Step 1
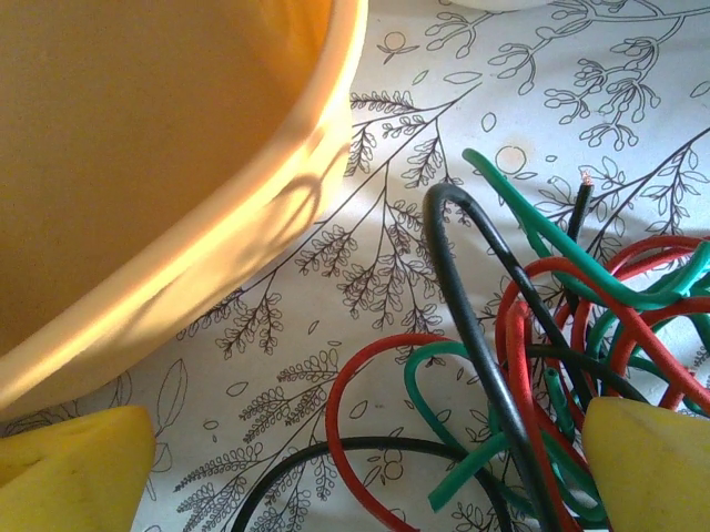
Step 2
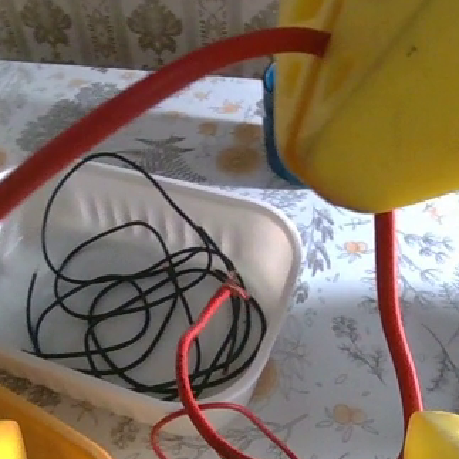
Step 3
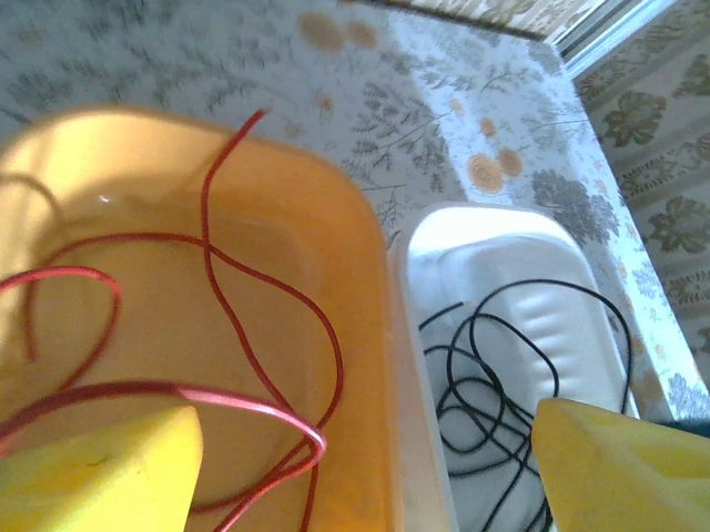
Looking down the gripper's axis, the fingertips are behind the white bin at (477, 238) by 0.22 m.
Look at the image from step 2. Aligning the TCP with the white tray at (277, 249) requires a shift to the right.
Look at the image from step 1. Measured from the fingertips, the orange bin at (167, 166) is 0.10 m away.
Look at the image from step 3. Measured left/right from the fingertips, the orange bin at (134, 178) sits 0.11 m left.
